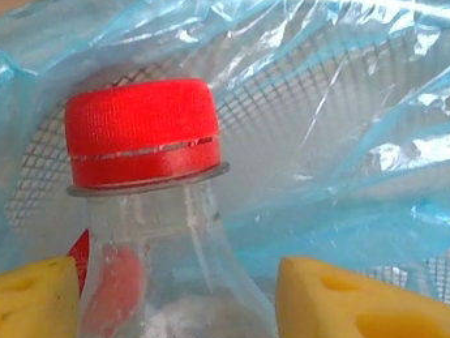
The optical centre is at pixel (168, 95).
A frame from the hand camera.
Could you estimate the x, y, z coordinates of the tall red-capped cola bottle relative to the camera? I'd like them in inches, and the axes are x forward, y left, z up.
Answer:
(3.7, -0.1, -1.7)
